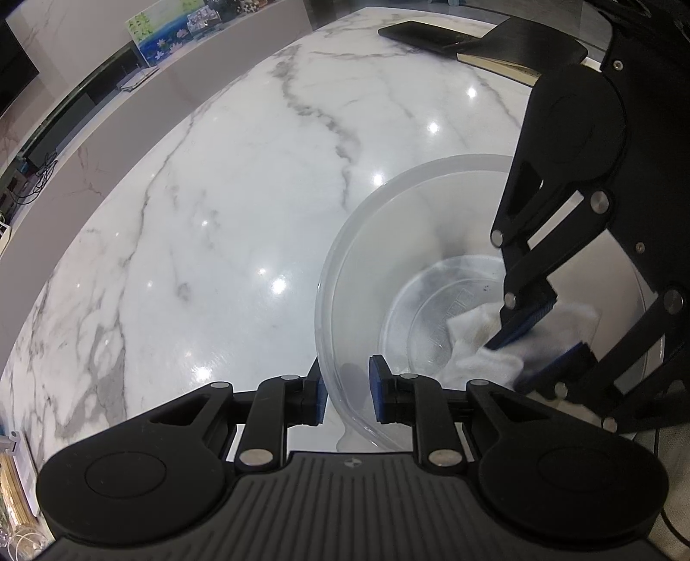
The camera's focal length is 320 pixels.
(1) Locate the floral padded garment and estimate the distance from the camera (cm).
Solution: This photo doesn't show any floral padded garment.
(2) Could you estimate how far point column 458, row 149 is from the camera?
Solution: 20.6 centimeters
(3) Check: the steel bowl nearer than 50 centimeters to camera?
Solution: The camera can't see the steel bowl from here.
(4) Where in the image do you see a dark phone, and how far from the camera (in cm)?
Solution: column 418, row 34, 28.3 centimeters
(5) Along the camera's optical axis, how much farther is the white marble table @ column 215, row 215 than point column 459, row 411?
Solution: 13.7 centimeters
